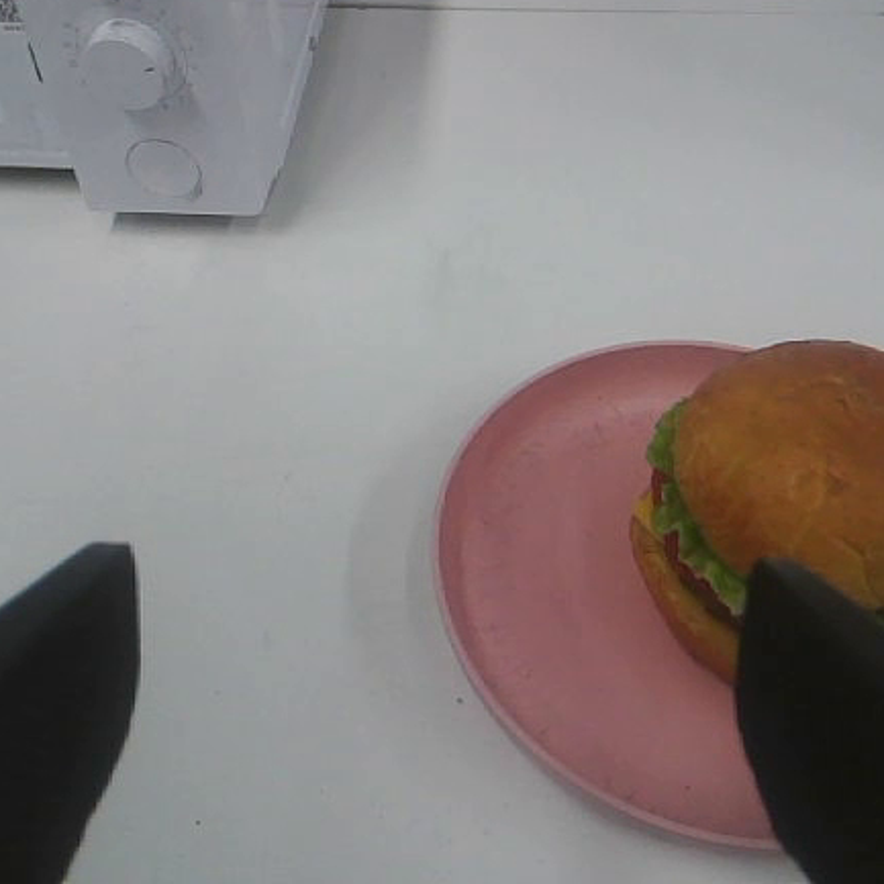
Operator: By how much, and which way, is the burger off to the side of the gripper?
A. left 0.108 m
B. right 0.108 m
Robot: B
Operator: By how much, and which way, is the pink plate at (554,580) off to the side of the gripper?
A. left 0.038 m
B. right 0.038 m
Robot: B
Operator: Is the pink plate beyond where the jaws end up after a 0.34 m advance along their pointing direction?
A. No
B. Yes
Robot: A
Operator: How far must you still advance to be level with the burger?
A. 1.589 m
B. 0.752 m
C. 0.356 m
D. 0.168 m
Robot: D
